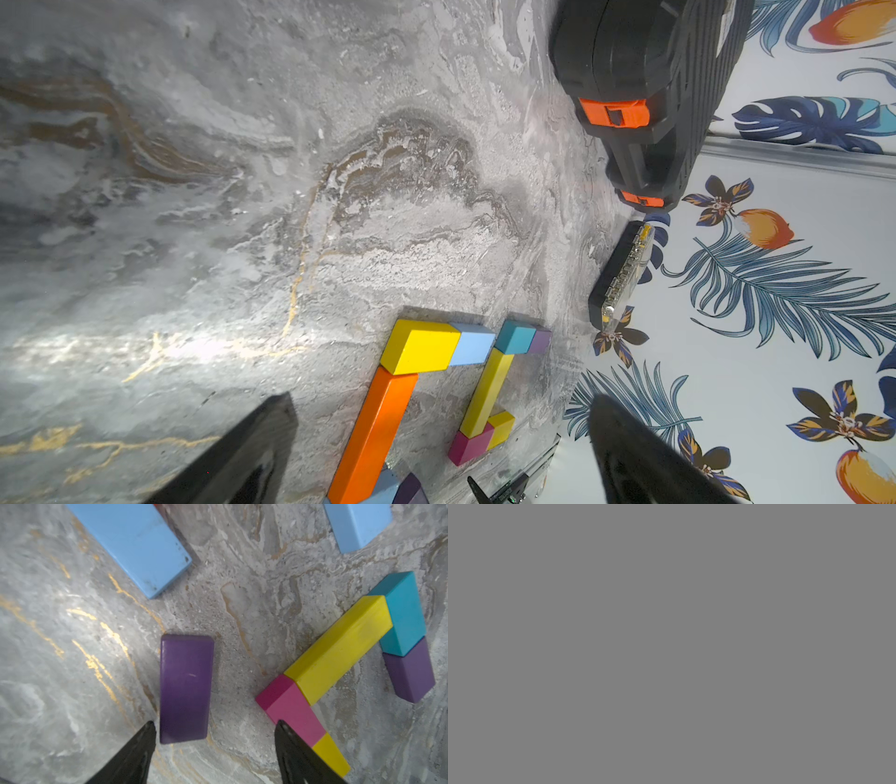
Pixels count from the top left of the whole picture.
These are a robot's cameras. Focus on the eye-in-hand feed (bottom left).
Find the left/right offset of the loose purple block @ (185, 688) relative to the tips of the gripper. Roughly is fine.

Left by 2 cm.

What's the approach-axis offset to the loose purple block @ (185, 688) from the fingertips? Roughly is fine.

1 cm.

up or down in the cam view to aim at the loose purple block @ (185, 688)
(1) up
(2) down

1

